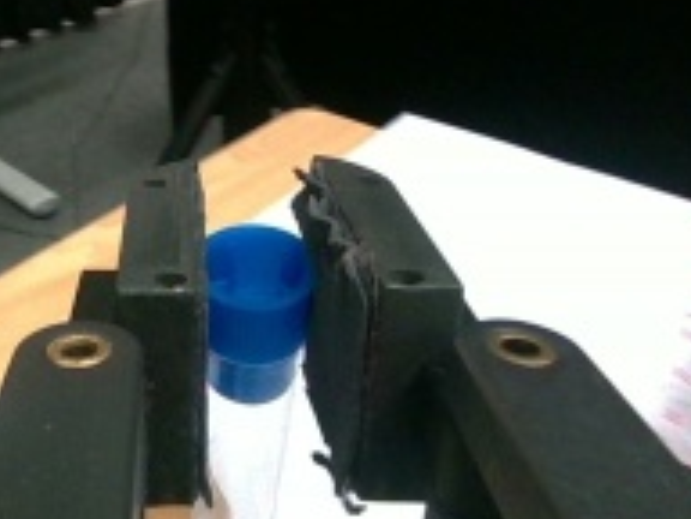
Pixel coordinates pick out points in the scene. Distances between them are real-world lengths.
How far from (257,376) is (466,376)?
0.028m

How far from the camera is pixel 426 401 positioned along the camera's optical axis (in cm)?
8.0

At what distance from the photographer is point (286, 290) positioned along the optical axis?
0.294 feet

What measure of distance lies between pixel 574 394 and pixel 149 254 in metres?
0.040

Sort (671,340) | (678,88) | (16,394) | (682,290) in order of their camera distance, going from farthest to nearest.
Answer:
(678,88) > (682,290) > (671,340) > (16,394)

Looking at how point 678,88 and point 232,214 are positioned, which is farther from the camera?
point 678,88

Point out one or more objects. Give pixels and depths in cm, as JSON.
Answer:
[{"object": "blue cap", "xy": [257, 290], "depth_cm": 8.9}]

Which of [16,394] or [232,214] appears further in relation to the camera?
[232,214]

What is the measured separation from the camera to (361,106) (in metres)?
1.398

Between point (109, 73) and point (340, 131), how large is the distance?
1.687 m

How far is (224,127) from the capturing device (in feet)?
5.371

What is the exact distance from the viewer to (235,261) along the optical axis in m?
0.089

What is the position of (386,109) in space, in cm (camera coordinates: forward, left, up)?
(135.5, -6.6, 25.4)

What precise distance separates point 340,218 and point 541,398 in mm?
27

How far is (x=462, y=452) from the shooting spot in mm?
73

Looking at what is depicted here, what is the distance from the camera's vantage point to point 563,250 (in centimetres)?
50.2

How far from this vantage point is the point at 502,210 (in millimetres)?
532

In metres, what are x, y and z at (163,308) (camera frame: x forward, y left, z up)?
(0.073, 0.017, -0.005)
